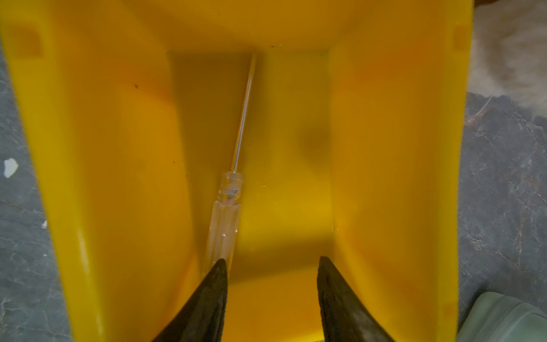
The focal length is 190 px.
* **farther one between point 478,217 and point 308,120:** point 478,217
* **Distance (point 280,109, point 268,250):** 85 millimeters
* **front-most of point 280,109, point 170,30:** point 170,30
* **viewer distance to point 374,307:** 100 millimeters
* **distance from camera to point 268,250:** 126 millimeters
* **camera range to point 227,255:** 115 millimeters
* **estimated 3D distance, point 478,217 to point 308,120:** 171 millimeters
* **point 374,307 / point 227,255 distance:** 84 millimeters
